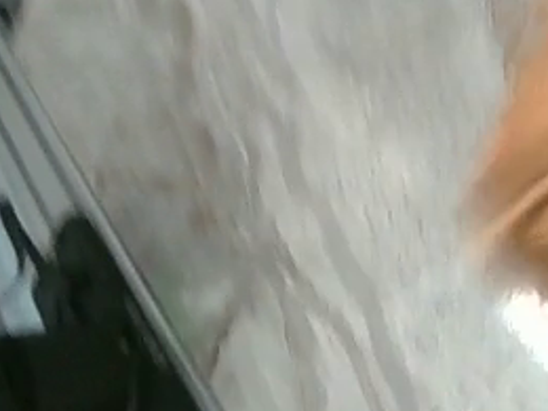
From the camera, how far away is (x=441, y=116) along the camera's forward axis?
28.7 cm

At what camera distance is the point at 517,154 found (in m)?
0.27

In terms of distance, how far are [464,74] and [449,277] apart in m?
0.07

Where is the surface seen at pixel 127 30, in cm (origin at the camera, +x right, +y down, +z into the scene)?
(-7.8, -9.4, 43.9)

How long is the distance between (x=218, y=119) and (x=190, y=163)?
2.9 cm

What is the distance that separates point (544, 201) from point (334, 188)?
0.09 m

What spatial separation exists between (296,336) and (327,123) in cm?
8.8

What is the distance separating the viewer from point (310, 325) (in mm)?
335

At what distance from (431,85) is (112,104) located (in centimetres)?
21.5

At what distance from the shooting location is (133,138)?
0.43 metres

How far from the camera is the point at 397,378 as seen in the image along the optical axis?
0.30 m

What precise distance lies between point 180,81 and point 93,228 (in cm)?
10.6

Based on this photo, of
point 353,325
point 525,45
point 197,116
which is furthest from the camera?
point 197,116

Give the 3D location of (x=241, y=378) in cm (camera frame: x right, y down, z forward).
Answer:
(-1.4, 7.6, 36.8)

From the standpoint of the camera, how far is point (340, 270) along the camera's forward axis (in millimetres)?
323

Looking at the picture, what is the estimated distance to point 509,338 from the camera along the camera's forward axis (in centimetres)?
26.7

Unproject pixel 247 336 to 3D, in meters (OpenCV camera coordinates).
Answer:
(-0.011, 0.057, 0.364)

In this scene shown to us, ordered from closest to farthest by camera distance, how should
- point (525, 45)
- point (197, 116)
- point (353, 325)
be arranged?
point (525, 45) → point (353, 325) → point (197, 116)

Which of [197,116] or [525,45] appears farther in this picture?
[197,116]

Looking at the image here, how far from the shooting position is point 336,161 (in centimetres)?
32.5

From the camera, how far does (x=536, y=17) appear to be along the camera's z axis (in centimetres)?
25.9
